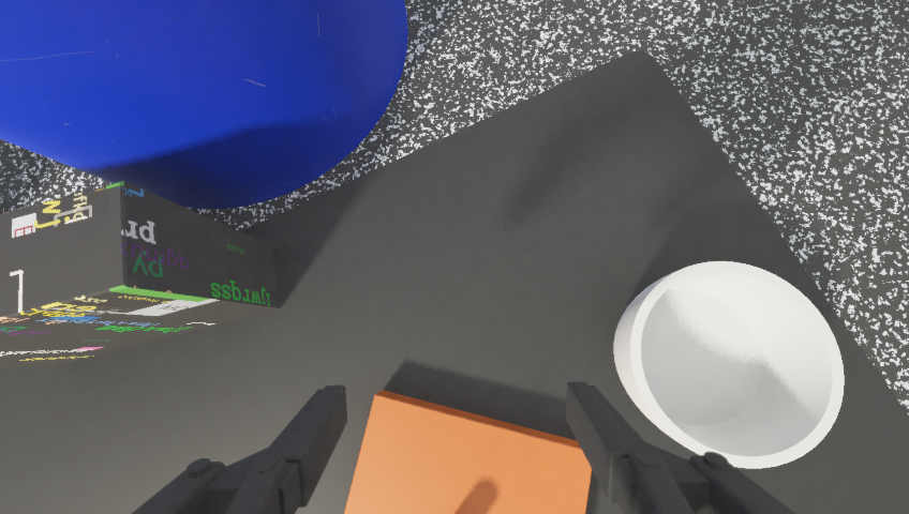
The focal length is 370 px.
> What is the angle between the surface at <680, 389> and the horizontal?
0 deg
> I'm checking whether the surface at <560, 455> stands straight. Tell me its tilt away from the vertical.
90 deg
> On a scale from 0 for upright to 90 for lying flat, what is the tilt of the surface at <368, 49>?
1 deg
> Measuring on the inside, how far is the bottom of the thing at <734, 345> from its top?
34mm
